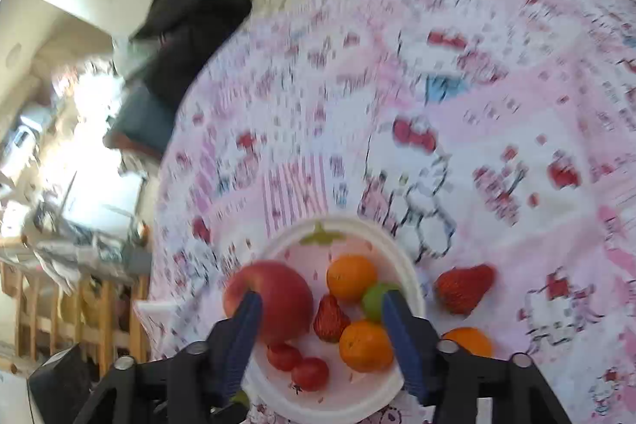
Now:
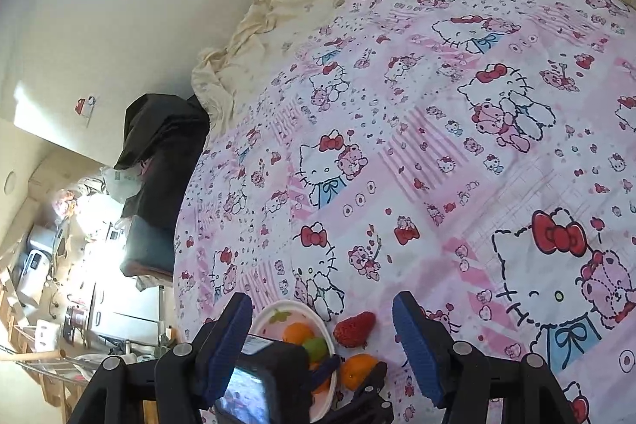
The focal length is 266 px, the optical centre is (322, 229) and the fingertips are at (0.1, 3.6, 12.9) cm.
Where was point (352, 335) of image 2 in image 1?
[473, 296]
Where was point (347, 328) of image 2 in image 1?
[468, 284]
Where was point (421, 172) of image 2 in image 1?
[581, 114]
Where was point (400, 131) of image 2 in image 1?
[555, 62]
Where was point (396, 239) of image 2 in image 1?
[547, 178]
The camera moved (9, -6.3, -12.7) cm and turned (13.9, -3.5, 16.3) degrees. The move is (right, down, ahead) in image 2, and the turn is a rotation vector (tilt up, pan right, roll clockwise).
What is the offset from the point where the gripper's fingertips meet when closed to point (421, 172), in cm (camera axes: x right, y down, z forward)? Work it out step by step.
In image 1: (581, 114)
Lens distortion: too large to triangulate
Depth by eye ~ 26.6 cm
Right of the camera ~ 10.6 cm
Down from the camera ~ -6.1 cm
From the fingertips = (right, down, depth) - fingertips = (10.6, -6.1, 26.6) - (0.1, 3.6, 12.9) = (10.5, -9.7, 13.7) cm
Would closing now pinch that exact spot? no
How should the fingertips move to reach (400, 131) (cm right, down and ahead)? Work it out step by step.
In image 1: (555, 62)
Lens distortion: too large to triangulate
Depth by eye ~ 29.4 cm
Right of the camera ~ 9.4 cm
Down from the camera ~ -11.7 cm
From the fingertips = (right, down, depth) - fingertips = (9.4, -11.7, 29.4) - (0.1, 3.6, 12.9) = (9.3, -15.3, 16.5) cm
Would closing now pinch that exact spot? no
